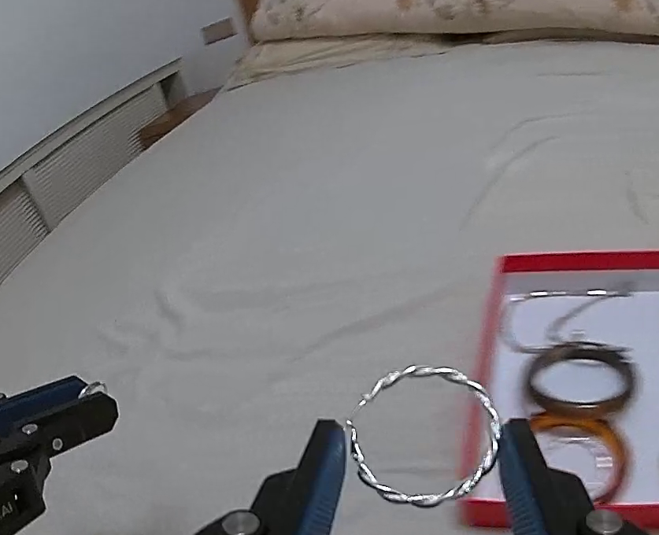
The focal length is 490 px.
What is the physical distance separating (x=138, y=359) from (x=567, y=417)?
39.2 cm

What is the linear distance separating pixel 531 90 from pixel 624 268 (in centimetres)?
57.7

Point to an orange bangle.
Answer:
(611, 444)

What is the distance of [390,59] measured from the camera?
4.054 ft

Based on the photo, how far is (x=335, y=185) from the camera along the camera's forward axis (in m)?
0.64

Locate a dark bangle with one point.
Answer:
[580,386]

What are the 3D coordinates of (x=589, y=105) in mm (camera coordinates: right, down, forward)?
(401, -271, 662)

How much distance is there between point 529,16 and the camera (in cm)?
101.0

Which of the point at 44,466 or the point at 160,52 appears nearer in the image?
the point at 44,466

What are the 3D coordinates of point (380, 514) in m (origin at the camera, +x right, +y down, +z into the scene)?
(0.026, 0.144, 0.257)

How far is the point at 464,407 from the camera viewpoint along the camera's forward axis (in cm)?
29.9

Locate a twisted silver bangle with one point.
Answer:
(427, 434)

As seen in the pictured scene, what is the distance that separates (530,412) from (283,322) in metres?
0.23

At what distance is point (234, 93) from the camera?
57.38 inches

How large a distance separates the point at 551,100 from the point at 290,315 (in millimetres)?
583

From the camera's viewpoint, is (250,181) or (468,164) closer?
(468,164)

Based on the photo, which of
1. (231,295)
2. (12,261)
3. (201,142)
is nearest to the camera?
(231,295)

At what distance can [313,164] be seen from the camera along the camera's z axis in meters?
0.72

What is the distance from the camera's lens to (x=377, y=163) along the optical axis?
25.99 inches

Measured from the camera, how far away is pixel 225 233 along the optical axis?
61.9 centimetres
